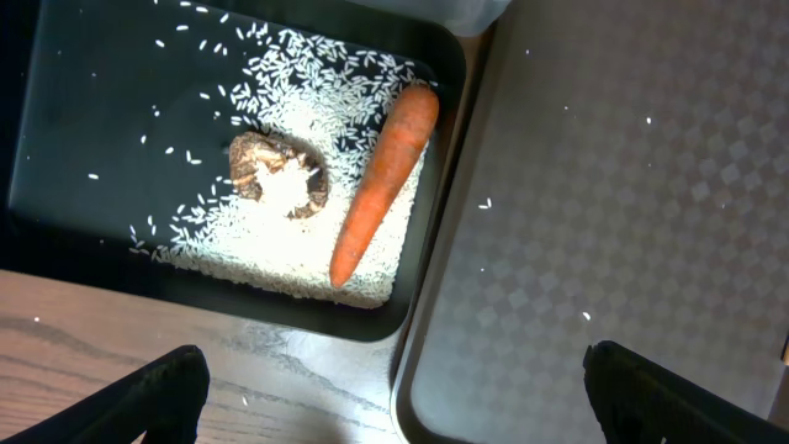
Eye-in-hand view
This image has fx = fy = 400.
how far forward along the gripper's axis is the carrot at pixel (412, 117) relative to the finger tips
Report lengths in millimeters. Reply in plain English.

In the gripper's forward direction, the gap from the tips to the carrot at pixel (412, 117) measures 164 millimeters.

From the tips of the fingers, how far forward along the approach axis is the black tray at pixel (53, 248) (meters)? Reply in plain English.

Along the tool axis, the black tray at pixel (53, 248) sits beyond the tool tip by 0.15 meters.

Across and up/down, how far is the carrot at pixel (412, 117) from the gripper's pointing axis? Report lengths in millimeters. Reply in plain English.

To center the carrot at pixel (412, 117) on the tool axis, the gripper moves 9 millimeters right and 25 millimeters up.

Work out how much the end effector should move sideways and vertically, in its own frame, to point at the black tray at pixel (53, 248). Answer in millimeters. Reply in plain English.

To line the gripper up with the black tray at pixel (53, 248) in its own frame, it should move 219 millimeters left and 54 millimeters down.

